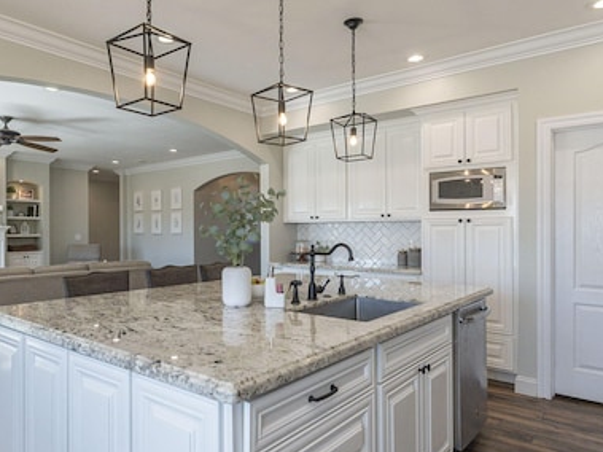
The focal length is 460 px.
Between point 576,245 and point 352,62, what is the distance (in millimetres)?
2229

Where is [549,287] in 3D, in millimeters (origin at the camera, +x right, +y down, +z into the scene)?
(1837, 464, 3826)

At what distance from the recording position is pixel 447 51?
3924 millimetres

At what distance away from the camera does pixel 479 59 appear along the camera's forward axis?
158 inches

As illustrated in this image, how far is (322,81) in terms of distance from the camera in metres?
4.55

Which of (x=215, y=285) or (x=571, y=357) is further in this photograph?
(x=571, y=357)

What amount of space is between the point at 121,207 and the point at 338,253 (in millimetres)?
6240

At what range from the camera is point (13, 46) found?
9.35ft

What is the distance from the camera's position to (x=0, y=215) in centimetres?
750

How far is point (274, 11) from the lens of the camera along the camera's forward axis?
298 centimetres

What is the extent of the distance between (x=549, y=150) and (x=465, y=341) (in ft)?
6.29

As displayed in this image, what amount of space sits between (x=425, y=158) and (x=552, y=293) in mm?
1493

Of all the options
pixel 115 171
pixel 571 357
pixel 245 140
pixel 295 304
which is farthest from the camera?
pixel 115 171

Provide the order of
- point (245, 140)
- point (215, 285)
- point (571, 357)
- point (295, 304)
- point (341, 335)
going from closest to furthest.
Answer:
point (341, 335), point (295, 304), point (215, 285), point (571, 357), point (245, 140)

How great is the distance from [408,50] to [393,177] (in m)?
1.39

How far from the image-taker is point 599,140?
3731 millimetres

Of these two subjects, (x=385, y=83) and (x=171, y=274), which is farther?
(x=385, y=83)

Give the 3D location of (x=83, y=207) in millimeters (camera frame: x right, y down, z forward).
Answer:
(-4731, -397, 9221)

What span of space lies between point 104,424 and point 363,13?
2.85 metres

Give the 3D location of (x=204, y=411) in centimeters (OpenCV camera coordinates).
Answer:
(-27, 50, 120)

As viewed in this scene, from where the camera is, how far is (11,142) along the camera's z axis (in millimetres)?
5245

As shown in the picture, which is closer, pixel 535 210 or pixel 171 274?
pixel 171 274

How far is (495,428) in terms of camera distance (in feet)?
10.5
